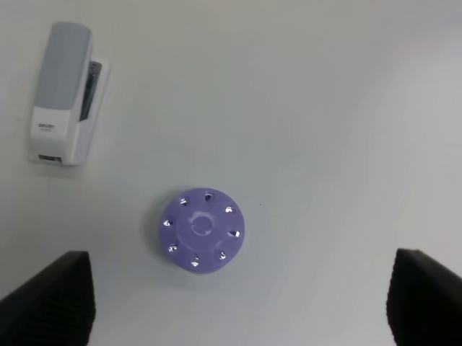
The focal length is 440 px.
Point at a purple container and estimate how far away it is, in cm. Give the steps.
Pixel: (201, 225)
Edge pixels: (171, 260), (232, 199)
Apparent size = √((232 - 171)² + (260 - 199)²) = 86 px
Real size ≈ 7.4 cm
Distance = focal length × real size / apparent size = 440 × 7.4 / 86 = 37.9 cm
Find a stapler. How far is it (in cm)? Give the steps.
Pixel: (73, 77)
Edge pixels: (51, 162), (86, 28)
Apparent size = √((86 - 51)² + (162 - 28)²) = 138 px
Real size ≈ 13.6 cm
Distance = focal length × real size / apparent size = 440 × 13.6 / 138 = 43.4 cm
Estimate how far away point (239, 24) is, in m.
0.537
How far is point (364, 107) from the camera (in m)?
0.506
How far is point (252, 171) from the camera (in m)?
0.467
